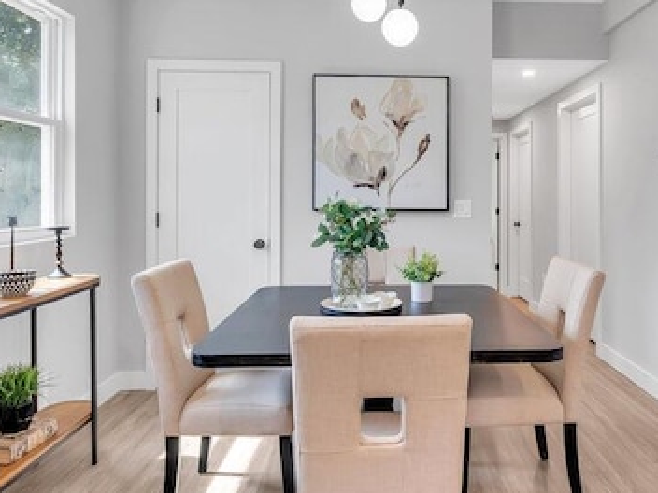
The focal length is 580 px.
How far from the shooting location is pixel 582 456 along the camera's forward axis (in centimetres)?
263

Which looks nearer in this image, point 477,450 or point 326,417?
point 326,417

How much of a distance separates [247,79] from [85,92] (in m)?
0.91

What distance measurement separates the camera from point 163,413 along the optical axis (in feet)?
7.07

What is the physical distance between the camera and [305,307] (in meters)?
2.42

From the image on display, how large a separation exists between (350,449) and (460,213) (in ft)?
8.00

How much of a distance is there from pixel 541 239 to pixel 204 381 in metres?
4.36

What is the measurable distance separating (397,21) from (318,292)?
1.29 metres

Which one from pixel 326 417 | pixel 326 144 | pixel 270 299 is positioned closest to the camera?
pixel 326 417

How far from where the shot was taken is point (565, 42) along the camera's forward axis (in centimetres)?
392

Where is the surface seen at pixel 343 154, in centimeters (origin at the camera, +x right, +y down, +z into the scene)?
(10, -58, 361)

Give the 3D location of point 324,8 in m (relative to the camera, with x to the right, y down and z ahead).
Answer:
(-0.02, -1.50, 3.61)

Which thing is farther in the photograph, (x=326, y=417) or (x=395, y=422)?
(x=395, y=422)

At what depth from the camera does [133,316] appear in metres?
3.84

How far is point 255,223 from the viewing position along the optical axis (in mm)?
3733

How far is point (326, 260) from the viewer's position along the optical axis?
3.71 meters

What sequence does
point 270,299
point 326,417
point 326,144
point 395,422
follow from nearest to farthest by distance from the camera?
1. point 326,417
2. point 395,422
3. point 270,299
4. point 326,144

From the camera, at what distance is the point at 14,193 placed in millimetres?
2936

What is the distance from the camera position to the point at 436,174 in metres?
3.58

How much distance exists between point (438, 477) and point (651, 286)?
2.60 m

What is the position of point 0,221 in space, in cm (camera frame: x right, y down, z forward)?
(-147, -12, 284)

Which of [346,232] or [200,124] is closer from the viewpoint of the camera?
[346,232]

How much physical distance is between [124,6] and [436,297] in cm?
271
